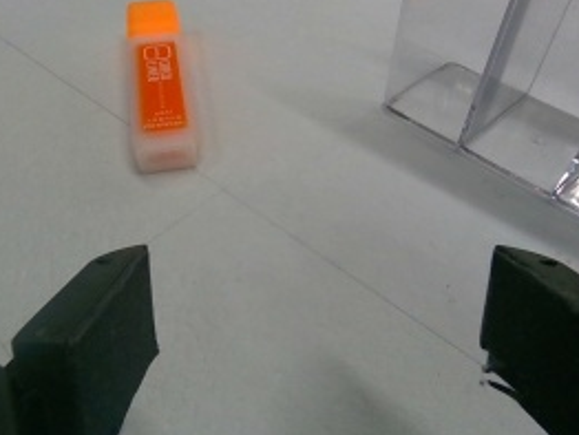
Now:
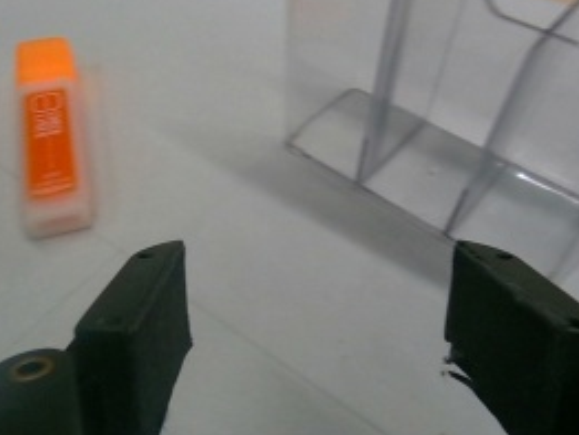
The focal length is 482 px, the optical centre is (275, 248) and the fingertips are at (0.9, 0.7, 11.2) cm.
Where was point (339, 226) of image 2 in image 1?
[442, 182]
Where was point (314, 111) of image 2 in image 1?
[412, 80]
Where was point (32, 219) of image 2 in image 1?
[141, 152]
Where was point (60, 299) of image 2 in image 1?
[166, 227]
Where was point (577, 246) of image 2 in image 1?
out of view
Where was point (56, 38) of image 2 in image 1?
[164, 0]
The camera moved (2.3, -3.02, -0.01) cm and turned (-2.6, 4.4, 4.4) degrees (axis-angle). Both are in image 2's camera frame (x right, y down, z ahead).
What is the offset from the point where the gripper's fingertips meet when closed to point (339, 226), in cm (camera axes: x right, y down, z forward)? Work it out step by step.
Match in image 1: (442, 182)
Lens distortion: small
With the camera's turn undone = (442, 182) rotated by (2.6, -4.4, -4.4) degrees = (396, 150)
Parallax in y = 150 - 226 = -76 px
Pixels from centre = 150 - 248 = -98 px
Depth = (focal length × move down - pixels from centre × move ahead) / parallax = (482 × (-3.02) - (-98) × (-0.01)) / (-76) = (-1455.64 - 0.98) / (-76) = -1456.62 / (-76) = 19.2 cm
Right of the camera = (x - centre x) × depth / focal length = (339 - 275) × 19.2 / 482 = 2.5 cm
Down from the camera = (y - centre y) × depth / focal length = (226 - 248) × 19.2 / 482 = -0.9 cm
From the fingertips = (right, down, depth) - fingertips = (2.5, -0.9, 19.2) - (0.9, 0.7, 11.2) = (1.6, -1.6, 8.0) cm
If I closed now, would that point be between the fingertips? no
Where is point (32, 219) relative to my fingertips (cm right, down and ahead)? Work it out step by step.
Match in image 1: (141, 152)
Lens distortion: small
With the camera's turn undone = (141, 152) rotated by (2.6, -4.4, -4.4) degrees = (90, 139)
Parallax in y = 139 - 219 = -80 px
Pixels from centre = 139 - 248 = -109 px
Depth = (focal length × move down - pixels from centre × move ahead) / parallax = (482 × (-3.02) - (-109) × (-0.01)) / (-80) = (-1455.64 - 1.09) / (-80) = -1456.73 / (-80) = 18.2 cm
Right of the camera = (x - centre x) × depth / focal length = (32 - 275) × 18.2 / 482 = -9.2 cm
Down from the camera = (y - centre y) × depth / focal length = (219 - 248) × 18.2 / 482 = -1.1 cm
From the fingertips = (right, down, depth) - fingertips = (-9.2, -1.1, 18.2) - (0.9, 0.7, 11.2) = (-10.1, -1.8, 7.0) cm
If I closed now, would that point be between the fingertips? no
